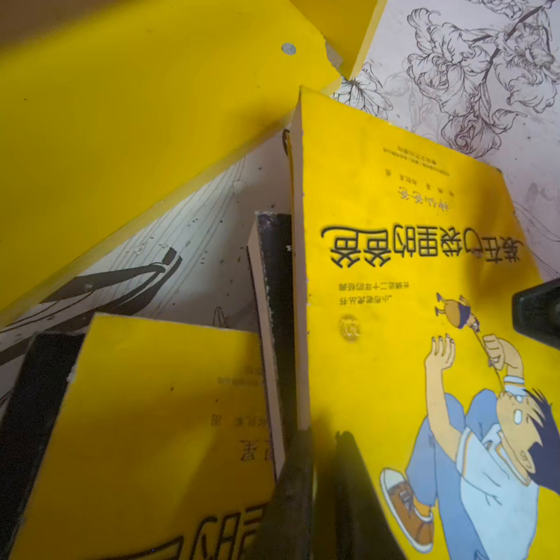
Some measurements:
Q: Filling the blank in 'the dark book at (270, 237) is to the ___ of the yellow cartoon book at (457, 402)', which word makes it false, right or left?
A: Right.
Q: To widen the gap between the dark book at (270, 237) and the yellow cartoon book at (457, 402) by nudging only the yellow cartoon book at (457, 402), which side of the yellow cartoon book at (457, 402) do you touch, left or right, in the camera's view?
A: Left.
